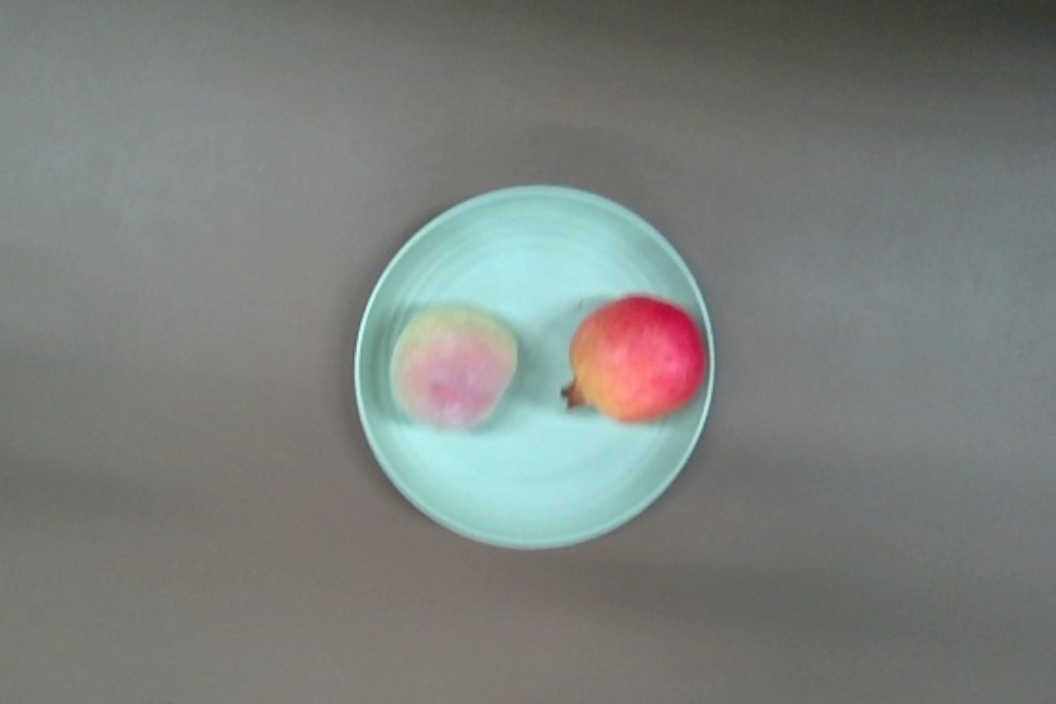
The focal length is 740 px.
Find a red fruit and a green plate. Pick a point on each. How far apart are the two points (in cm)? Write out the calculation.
Red fruit: at (637, 350), depth ≈ 41.5 cm
Green plate: at (550, 474), depth ≈ 50.2 cm
Gap across the image ≈ 8.0 cm
Depth gap = 50.2 - 41.5 = 8.7 cm
Straight-line distance = √(gap across the image² + depth gap²) = √(8.0² + 8.7²) = 11.8 cm
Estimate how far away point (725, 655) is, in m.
0.529
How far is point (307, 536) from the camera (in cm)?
52.3
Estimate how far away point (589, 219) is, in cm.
45.4
